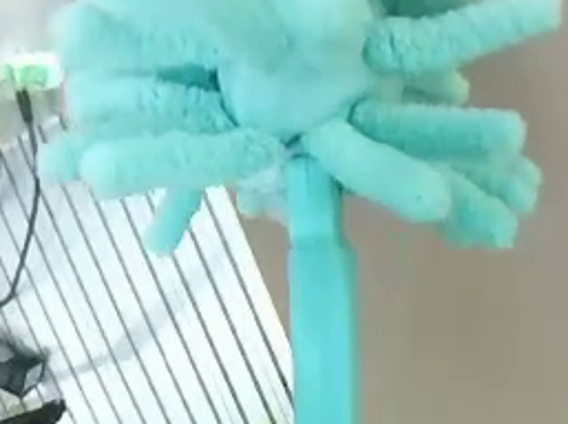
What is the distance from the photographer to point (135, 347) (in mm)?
868

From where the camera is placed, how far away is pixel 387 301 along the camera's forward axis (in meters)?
0.64

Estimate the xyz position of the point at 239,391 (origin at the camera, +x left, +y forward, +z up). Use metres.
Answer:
(0.048, 0.845, -0.194)

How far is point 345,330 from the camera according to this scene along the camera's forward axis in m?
0.12

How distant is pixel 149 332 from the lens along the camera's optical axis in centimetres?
86.0

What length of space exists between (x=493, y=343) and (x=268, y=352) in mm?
283

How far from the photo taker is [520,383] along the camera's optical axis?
0.62 metres

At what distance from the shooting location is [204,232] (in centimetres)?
82.3

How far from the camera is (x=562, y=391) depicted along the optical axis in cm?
60.9

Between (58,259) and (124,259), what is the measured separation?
0.08 m

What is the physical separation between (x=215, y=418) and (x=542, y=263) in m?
0.43

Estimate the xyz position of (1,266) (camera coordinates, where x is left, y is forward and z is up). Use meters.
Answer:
(0.332, 0.894, -0.058)

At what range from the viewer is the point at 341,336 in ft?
0.39

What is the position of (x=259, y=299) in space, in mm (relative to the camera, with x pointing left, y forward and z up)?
(25, 819, -90)

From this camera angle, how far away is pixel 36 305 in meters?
0.89
